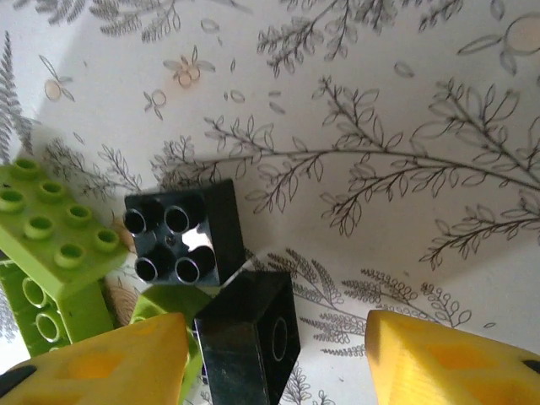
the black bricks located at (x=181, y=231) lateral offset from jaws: left: 3 cm
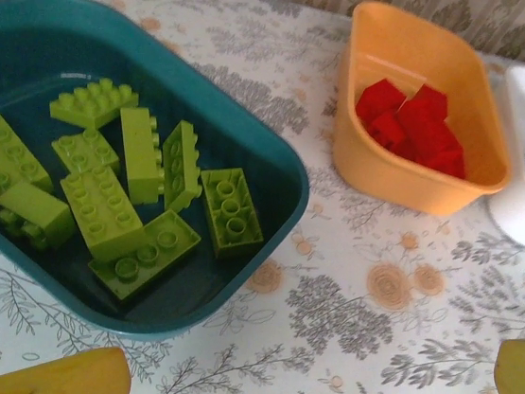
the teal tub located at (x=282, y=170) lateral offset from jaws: left: 2 cm
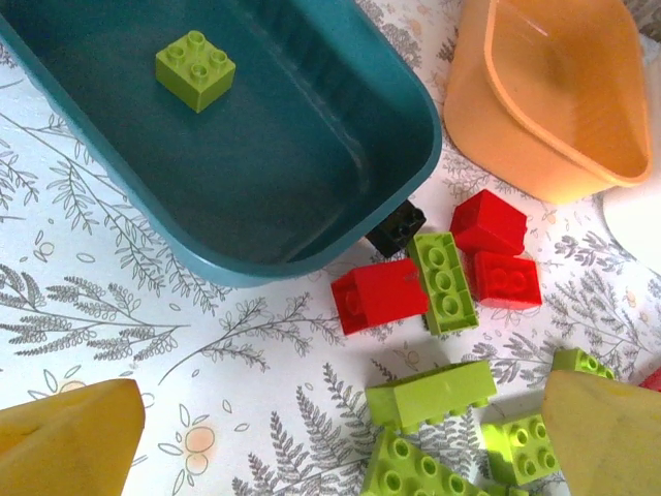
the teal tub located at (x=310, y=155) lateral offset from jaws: left: 2 cm
